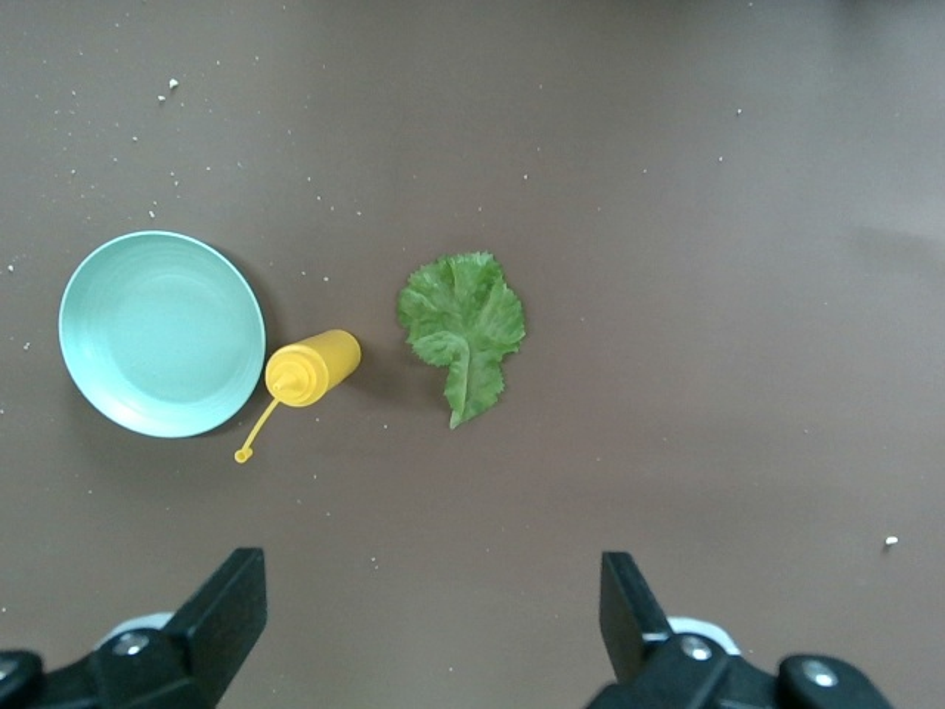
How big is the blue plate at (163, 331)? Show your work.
True size: about 19.7 cm
Edges: (161, 232), (161, 436)
Apparent size = 436 - 232 = 204 px
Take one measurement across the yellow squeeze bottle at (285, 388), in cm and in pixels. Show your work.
True size: about 3.9 cm
Edges: (266, 365), (300, 406)
Apparent size = sqrt((300 - 266)^2 + (406 - 365)^2) = 53 px
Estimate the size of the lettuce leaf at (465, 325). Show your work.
True size: about 14.3 cm
Edges: (434, 263), (500, 393)
Apparent size = sqrt((500 - 434)^2 + (393 - 263)^2) = 146 px
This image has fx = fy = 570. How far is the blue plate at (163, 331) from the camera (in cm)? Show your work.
Depth = focal length * true size / apparent size = 570 * 19.7 / 204 = 55.0 cm
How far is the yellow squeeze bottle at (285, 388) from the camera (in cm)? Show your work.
Depth = focal length * true size / apparent size = 570 * 3.9 / 53 = 41.9 cm
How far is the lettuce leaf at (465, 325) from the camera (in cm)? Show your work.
Depth = focal length * true size / apparent size = 570 * 14.3 / 146 = 55.8 cm
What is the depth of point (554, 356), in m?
0.569
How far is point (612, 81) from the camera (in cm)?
53.1
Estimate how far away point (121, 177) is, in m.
0.545
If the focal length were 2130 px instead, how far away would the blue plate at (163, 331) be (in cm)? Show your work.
Depth = focal length * true size / apparent size = 2130 * 19.7 / 204 = 205.7 cm
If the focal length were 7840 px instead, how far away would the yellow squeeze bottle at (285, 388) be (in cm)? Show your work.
Depth = focal length * true size / apparent size = 7840 * 3.9 / 53 = 576.9 cm
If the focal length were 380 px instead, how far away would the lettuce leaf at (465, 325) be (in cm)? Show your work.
Depth = focal length * true size / apparent size = 380 * 14.3 / 146 = 37.2 cm
